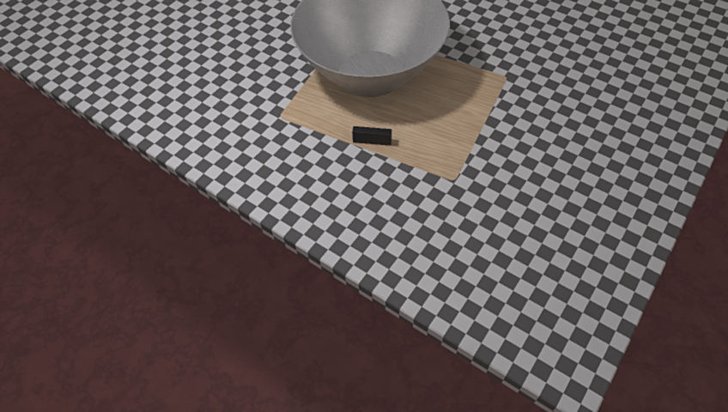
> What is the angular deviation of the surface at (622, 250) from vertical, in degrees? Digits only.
90
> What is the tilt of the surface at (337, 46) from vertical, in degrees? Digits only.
37
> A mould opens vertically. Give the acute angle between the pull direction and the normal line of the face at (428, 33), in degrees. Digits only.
58
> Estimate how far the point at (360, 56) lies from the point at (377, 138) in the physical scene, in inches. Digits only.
8.0
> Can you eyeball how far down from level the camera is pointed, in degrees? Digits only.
56
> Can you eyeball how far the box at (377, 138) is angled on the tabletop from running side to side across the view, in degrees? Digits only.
8
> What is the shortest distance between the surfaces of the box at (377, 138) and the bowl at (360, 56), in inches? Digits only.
2.2
